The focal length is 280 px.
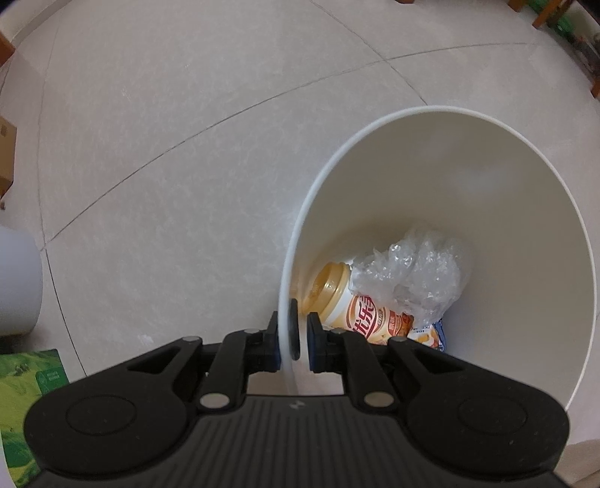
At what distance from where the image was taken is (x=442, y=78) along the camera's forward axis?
45.0cm

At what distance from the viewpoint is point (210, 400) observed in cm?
6.2

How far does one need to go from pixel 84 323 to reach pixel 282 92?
53.5 centimetres

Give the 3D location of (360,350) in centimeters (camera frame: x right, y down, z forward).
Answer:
(2.1, 3.2, 8.9)

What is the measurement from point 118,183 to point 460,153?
497mm

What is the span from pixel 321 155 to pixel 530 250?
1.066 feet

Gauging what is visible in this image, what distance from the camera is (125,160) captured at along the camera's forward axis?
41.1 centimetres

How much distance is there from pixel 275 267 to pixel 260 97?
0.298 meters

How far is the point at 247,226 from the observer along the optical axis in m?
0.394

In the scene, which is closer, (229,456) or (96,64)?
(229,456)

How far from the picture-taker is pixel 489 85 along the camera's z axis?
0.455m

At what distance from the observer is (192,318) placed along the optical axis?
14.76 inches

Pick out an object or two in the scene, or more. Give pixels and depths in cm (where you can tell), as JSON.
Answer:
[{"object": "crinkled clear plastic bag", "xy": [416, 278]}, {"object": "cylindrical milk-tea cup", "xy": [356, 304], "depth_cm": 28.9}, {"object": "blue-edged wrapper", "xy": [431, 336]}, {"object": "white plastic bin", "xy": [525, 210], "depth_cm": 15.6}]

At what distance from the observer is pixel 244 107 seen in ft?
1.395

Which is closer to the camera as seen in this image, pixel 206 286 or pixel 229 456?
pixel 229 456

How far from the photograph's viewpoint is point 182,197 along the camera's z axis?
40.1 centimetres

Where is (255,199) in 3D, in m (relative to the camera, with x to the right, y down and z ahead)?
(-0.061, -0.082, 0.400)

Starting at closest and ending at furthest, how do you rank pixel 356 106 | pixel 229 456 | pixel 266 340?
pixel 229 456, pixel 266 340, pixel 356 106
